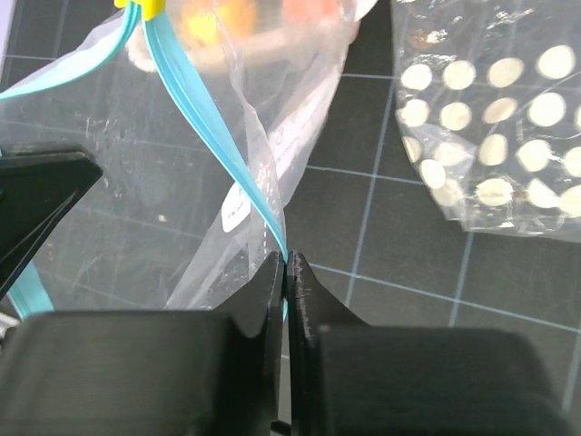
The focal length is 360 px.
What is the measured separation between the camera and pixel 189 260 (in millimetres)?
449

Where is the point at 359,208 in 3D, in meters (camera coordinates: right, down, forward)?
(0.073, -0.010, 0.383)

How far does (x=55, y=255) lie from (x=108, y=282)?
4.34 inches

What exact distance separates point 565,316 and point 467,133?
18.9 centimetres

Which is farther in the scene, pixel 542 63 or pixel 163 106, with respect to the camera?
pixel 163 106

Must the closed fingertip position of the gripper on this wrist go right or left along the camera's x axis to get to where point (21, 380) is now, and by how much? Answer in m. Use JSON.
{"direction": "left", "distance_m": 0.021}

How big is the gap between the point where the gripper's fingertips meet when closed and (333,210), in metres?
0.25

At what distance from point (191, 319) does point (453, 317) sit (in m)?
0.36

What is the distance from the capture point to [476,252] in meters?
0.34

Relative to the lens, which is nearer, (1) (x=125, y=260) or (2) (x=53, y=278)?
(1) (x=125, y=260)

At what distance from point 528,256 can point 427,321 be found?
4.40 inches

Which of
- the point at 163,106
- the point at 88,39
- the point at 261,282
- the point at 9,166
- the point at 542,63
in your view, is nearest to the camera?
the point at 261,282

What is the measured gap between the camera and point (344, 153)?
0.39 meters

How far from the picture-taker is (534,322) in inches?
12.75

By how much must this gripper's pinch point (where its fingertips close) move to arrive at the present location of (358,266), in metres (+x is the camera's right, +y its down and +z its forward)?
(0.073, 0.034, 0.230)

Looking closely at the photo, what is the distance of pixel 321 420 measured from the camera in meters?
0.04

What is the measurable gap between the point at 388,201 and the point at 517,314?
6.29 inches

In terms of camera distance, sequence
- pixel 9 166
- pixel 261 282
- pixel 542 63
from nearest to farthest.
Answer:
pixel 261 282 < pixel 9 166 < pixel 542 63

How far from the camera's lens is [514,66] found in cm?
33.3

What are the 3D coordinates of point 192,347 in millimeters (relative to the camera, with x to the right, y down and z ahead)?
(-9, 12, 32)

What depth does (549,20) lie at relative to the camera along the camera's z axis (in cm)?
32.3

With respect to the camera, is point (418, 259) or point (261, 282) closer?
point (261, 282)

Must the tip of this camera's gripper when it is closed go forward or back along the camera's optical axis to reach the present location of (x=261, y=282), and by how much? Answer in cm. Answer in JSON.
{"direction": "back", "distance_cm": 4.3}

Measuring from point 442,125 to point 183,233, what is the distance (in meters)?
0.33

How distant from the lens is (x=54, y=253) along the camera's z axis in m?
0.53

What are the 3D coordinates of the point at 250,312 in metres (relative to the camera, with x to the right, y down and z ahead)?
(-0.010, 0.022, 0.084)

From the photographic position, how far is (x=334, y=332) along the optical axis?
33 millimetres
